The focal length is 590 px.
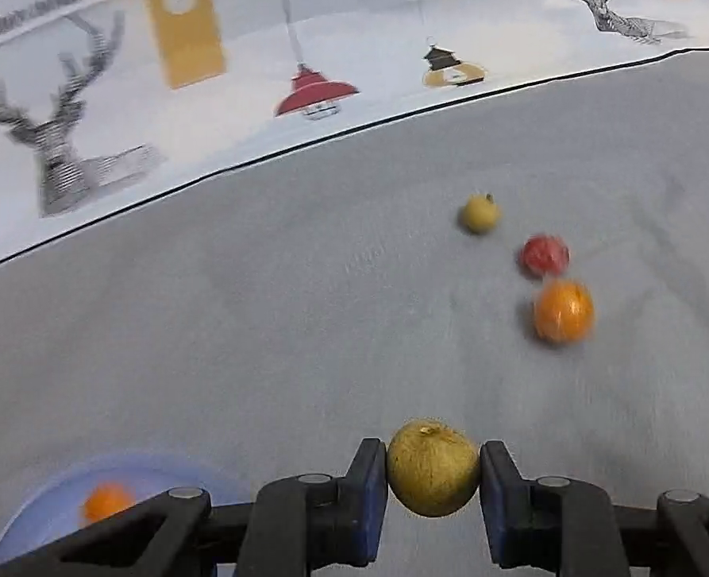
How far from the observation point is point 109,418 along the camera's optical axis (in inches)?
13.65

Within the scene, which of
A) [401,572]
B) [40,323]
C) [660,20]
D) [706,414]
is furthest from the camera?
[660,20]

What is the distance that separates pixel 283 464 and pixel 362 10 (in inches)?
17.50

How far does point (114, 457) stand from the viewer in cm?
30.6

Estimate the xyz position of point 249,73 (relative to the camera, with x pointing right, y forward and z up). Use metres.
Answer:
(-0.106, 0.545, 0.208)

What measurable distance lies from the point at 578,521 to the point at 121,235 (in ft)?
1.44

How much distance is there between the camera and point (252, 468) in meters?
0.32

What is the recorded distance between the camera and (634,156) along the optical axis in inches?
18.36

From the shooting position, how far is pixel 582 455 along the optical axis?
0.30m

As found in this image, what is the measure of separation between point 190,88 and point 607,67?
42.9cm

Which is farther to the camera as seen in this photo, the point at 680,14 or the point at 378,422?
the point at 680,14

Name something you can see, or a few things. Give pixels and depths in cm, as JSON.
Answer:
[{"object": "blue bowl", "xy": [33, 520], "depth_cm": 28.6}, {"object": "grey cover", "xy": [295, 338], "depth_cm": 37.7}, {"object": "yellow-green fruit", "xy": [432, 469], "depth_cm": 12.6}]

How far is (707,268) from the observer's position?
15.02 inches

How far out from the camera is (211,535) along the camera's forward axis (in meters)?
0.09

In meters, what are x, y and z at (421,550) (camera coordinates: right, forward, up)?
(0.032, 0.281, -0.134)

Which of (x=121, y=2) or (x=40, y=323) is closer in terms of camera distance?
(x=40, y=323)

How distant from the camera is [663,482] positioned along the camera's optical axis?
0.930 ft

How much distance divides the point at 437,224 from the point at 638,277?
0.497ft
